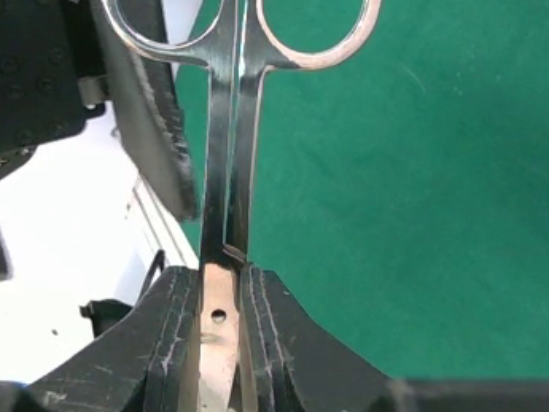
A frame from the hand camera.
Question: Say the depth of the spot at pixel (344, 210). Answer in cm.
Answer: 48.3cm

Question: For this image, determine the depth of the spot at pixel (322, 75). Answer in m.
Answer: 0.517m

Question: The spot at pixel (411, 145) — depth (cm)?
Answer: 42.9cm

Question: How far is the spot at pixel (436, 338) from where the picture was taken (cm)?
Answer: 40.2cm

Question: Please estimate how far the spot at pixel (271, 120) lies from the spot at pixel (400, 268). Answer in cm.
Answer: 20.7cm

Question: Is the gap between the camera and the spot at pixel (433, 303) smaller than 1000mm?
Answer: yes

